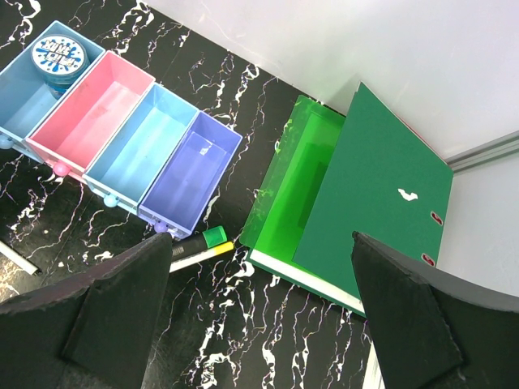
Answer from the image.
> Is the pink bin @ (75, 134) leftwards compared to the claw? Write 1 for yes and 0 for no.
1
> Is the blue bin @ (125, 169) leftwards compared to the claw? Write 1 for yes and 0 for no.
1
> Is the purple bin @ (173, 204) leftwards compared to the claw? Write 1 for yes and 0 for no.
1
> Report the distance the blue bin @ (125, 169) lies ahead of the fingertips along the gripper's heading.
25.7 cm ahead.
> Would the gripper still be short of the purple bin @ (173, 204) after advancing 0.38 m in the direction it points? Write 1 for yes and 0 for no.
0
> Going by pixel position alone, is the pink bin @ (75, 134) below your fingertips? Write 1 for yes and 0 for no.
0.
